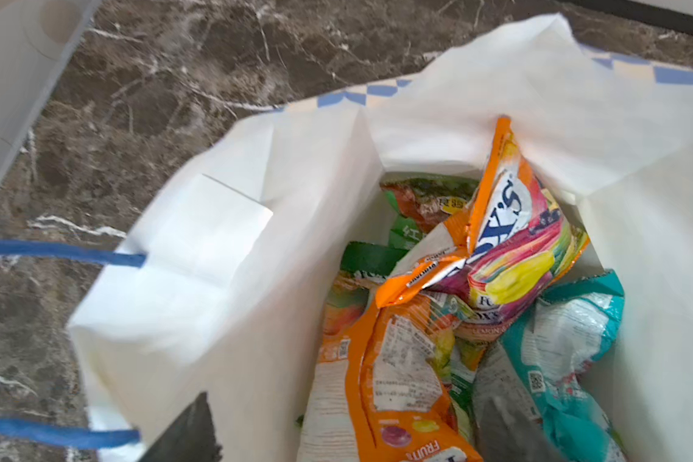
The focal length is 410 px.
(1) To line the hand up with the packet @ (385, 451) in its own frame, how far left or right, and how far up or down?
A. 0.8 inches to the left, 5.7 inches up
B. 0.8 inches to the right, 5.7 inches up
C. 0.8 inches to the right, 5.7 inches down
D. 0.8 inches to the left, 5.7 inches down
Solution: C
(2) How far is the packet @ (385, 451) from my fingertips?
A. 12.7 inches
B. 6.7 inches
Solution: B
